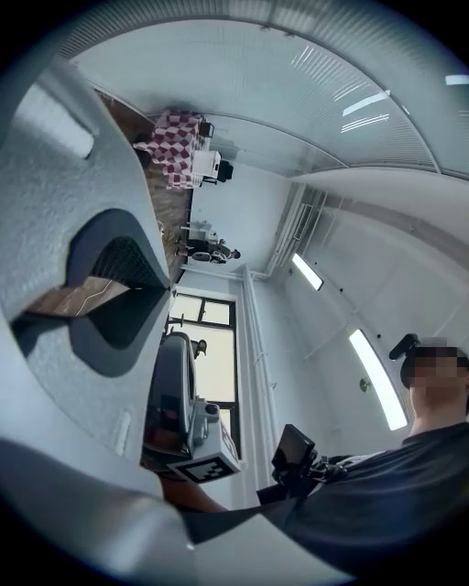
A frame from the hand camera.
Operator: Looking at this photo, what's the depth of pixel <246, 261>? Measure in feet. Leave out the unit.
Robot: 14.6
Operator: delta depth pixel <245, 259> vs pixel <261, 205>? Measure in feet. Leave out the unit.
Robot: 3.4
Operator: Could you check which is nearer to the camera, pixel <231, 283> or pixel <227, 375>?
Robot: pixel <227, 375>
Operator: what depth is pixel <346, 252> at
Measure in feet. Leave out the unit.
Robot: 7.2
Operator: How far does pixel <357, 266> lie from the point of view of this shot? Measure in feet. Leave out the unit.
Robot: 6.4
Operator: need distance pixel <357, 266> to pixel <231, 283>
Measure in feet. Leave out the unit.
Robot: 10.8
